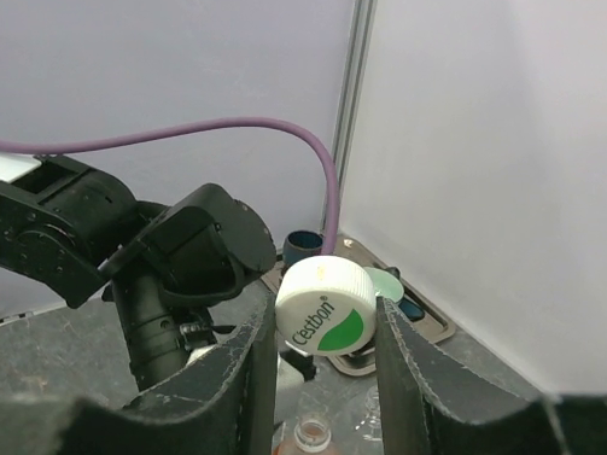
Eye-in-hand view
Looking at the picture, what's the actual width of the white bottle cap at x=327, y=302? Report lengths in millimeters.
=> 28
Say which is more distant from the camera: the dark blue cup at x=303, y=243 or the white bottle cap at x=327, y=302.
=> dark blue cup
